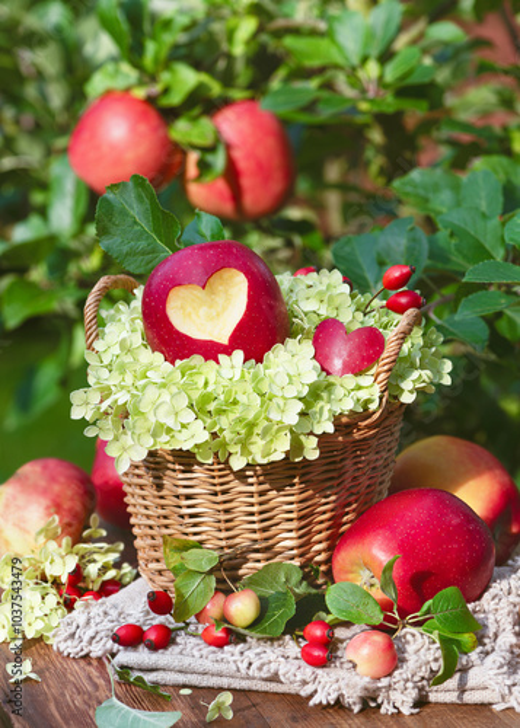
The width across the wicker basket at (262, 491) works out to 0.164 m.
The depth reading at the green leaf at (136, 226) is 0.707 m.
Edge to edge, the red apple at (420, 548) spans 0.082 m.
